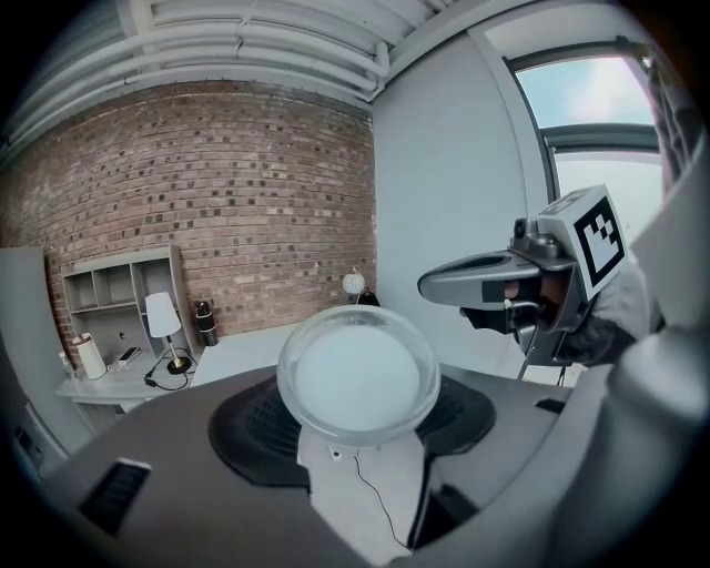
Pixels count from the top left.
the point at x=234, y=267 distance to camera (metres): 0.87
the point at x=406, y=275 distance to camera (metres): 1.20
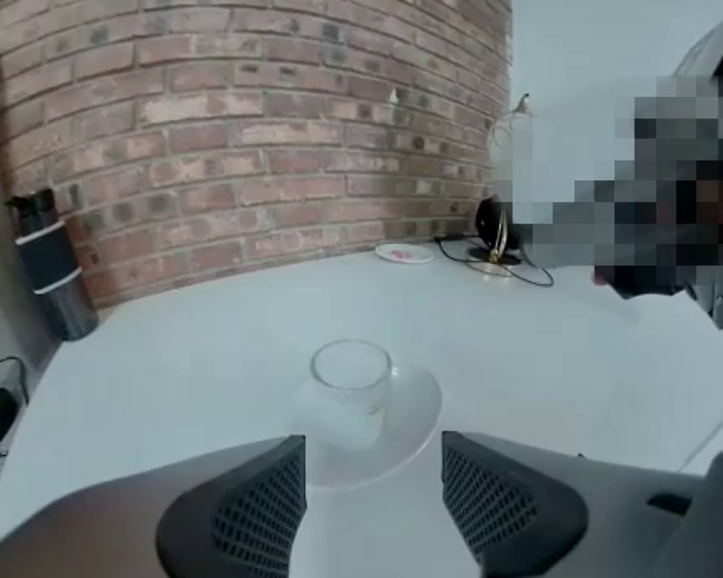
the white dish seen at x=416, y=411 distance to camera (metres): 0.23
the point at x=439, y=370 distance to camera (metres): 0.28
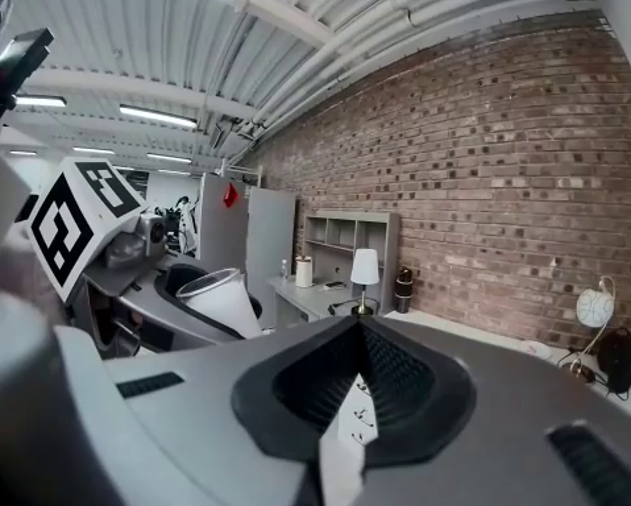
the cup seen at x=225, y=301 distance to camera (metres): 0.15
the point at x=402, y=182 distance to camera (metres): 1.10
